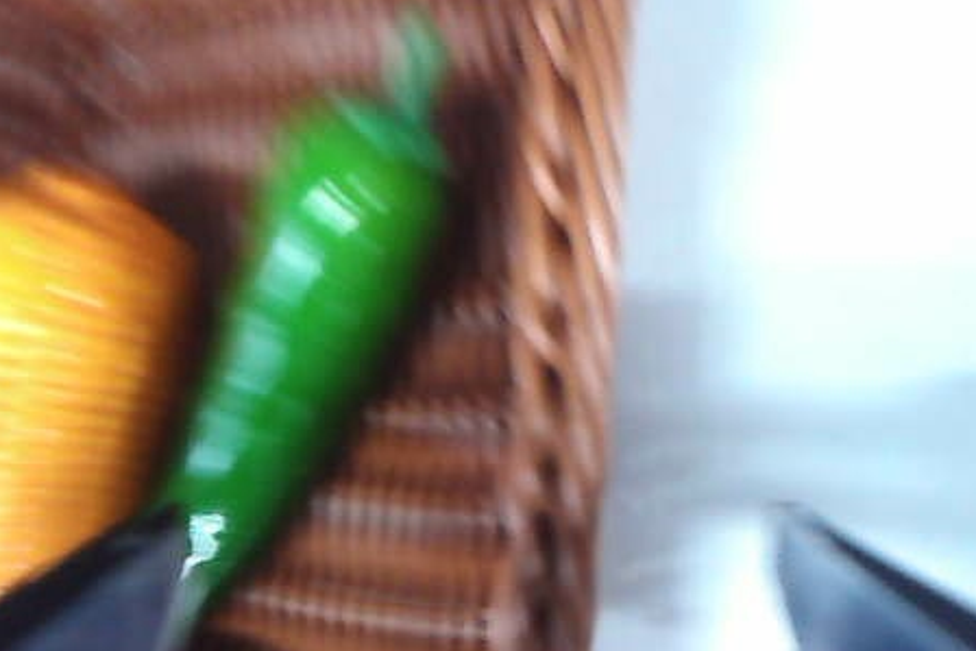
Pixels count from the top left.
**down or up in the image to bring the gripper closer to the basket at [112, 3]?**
Up.

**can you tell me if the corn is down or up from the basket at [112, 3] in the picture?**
Down.

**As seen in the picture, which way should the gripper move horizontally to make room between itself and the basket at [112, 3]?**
Right.

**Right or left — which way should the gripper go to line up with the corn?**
Left.

